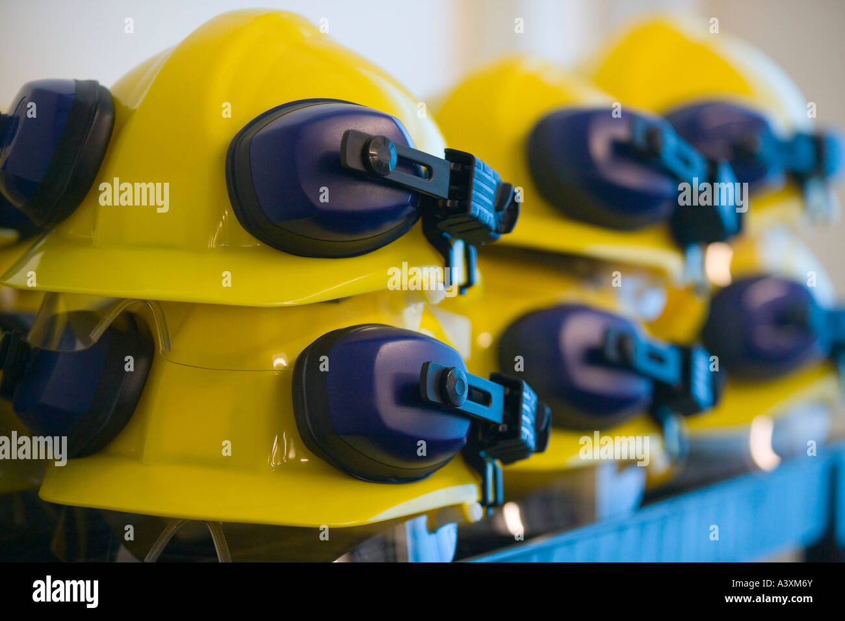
The yellow hard hat at pixel (253, 409) — how long is it?
Answer:
0.266 metres
Could you estimate how far the yellow hard hat at pixel (253, 409) is from the camera?
Answer:
0.634 metres
Is the helmet mounted ear protector at pixel (360, 185)'s width under 0.2 metres?
Answer:
yes
